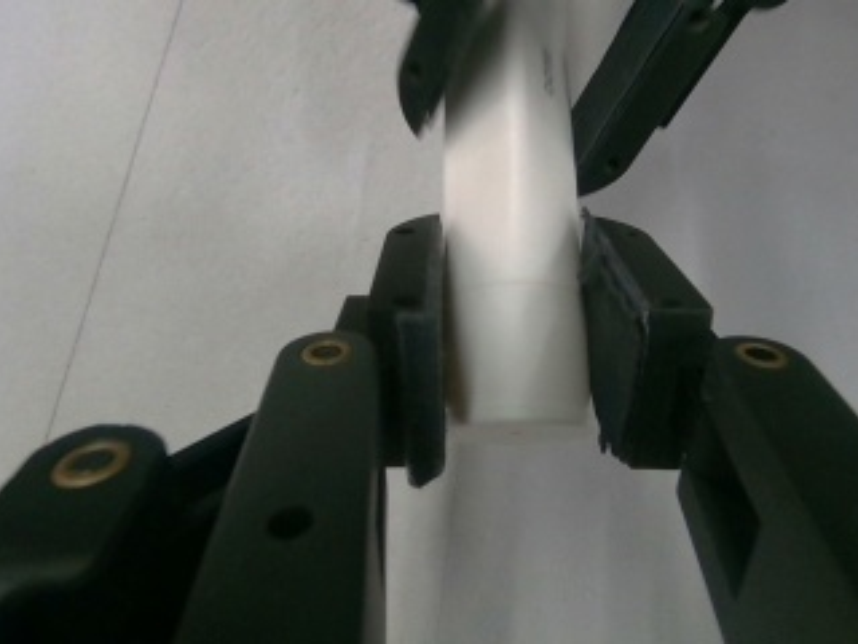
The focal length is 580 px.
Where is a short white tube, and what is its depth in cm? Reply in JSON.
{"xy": [516, 334], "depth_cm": 7.9}
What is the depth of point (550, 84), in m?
0.096
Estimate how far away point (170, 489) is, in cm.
6.2
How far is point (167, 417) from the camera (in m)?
0.133
